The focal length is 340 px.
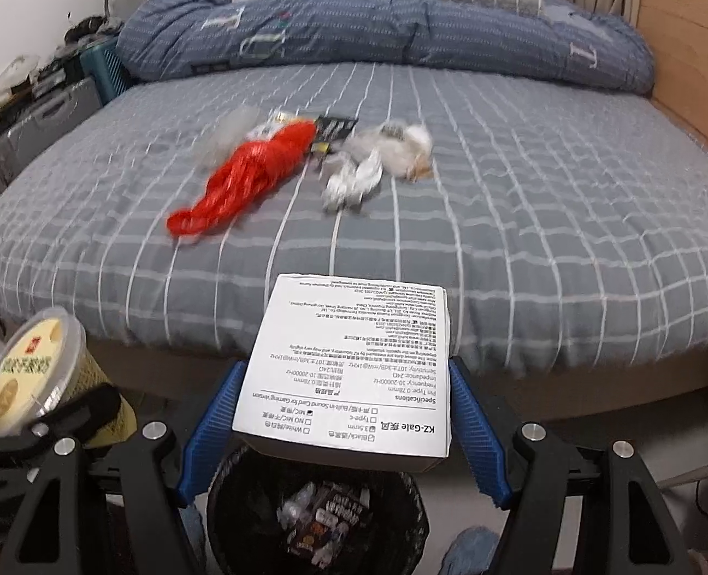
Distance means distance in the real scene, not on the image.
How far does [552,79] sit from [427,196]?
95.0cm

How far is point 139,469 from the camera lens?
5.7cm

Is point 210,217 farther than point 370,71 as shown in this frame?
No

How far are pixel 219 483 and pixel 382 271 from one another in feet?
1.18

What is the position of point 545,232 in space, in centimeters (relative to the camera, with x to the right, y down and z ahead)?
(18.0, -5.0, 27.8)

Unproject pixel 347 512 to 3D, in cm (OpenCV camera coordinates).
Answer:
(-1.0, 39.9, 50.2)

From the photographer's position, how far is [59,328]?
0.11 m

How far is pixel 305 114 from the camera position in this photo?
0.48 m

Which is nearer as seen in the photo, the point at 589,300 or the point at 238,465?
the point at 589,300

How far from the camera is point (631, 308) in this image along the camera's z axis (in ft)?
0.76

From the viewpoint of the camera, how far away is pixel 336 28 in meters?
0.71

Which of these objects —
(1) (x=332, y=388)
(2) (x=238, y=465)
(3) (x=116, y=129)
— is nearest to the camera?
(1) (x=332, y=388)

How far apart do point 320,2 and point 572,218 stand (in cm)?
87.3

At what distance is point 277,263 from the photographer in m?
0.26

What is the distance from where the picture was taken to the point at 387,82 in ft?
2.17

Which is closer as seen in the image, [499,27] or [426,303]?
[426,303]

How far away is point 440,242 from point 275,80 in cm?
71.1

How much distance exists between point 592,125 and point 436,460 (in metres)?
0.74

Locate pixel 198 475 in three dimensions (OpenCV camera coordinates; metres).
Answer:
(-0.038, 0.047, 0.067)

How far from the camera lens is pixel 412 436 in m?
0.10

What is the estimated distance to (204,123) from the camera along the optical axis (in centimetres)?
49.4

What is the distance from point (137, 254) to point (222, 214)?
0.318 feet

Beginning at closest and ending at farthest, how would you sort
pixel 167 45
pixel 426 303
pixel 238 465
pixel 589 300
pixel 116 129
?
pixel 426 303, pixel 589 300, pixel 238 465, pixel 116 129, pixel 167 45
